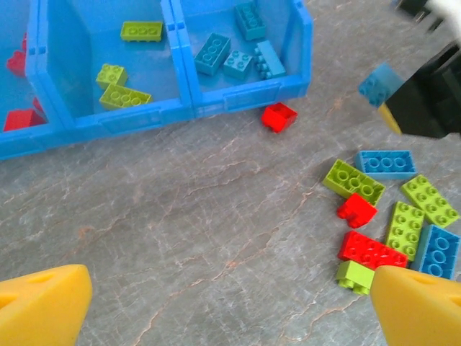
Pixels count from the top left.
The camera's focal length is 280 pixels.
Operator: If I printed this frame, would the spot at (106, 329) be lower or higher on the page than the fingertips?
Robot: Lower.
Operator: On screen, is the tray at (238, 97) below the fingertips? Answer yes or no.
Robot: No.
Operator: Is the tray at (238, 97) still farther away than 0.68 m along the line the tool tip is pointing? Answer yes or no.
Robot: No.
